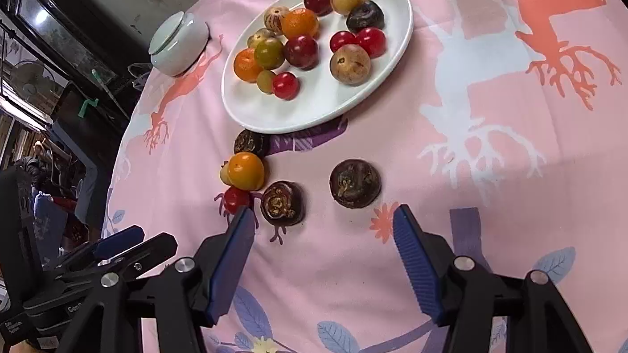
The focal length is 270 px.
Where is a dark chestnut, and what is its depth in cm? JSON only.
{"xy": [354, 180], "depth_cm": 22.3}
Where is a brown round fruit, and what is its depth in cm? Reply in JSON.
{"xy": [349, 63], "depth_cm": 25.5}
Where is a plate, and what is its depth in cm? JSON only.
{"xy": [322, 98], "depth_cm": 29.3}
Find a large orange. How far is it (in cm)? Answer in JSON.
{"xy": [300, 21], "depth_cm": 31.4}
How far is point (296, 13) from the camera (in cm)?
31.5
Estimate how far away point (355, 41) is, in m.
0.278
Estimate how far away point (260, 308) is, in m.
0.229
